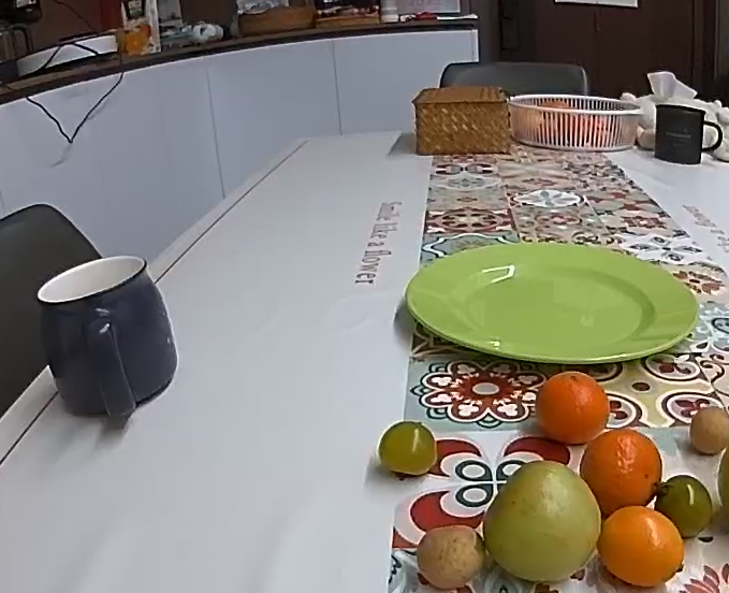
* **camera-to-fruit located at <616, 497> distance:** 267 millimetres
* **the table located at <245, 460> vs the green plate located at <550, 305> nearer camera:** the table
* **farther from lens, the surface at <197, 557> or the surface at <258, 358>:** the surface at <258, 358>
